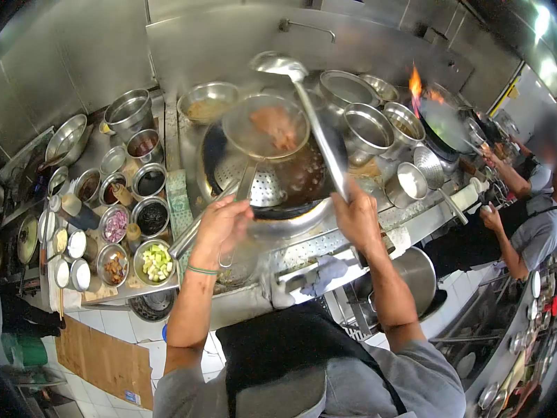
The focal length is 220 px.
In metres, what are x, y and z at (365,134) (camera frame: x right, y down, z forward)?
(0.377, -0.316, 0.831)

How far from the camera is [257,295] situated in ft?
1.866

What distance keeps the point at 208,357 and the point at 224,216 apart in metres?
1.147

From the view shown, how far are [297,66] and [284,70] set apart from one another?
3.1 cm

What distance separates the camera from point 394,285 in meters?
0.343

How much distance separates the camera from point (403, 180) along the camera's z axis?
74.9 cm

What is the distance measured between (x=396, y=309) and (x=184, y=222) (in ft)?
2.105

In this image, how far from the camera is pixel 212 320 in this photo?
532 millimetres

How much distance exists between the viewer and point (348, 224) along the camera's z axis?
34.4 centimetres

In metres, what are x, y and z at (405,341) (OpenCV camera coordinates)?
(0.237, 0.253, 0.294)

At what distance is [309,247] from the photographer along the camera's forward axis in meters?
0.697

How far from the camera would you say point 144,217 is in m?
0.663

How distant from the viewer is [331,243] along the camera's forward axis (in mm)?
713

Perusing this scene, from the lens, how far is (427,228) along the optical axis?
77.2cm

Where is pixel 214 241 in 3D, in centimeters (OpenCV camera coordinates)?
(-10.1, 5.1, 32.9)

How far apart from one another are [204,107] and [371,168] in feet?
2.684

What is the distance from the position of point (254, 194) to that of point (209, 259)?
0.815ft

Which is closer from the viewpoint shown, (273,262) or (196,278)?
(196,278)

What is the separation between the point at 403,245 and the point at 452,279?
1340 mm
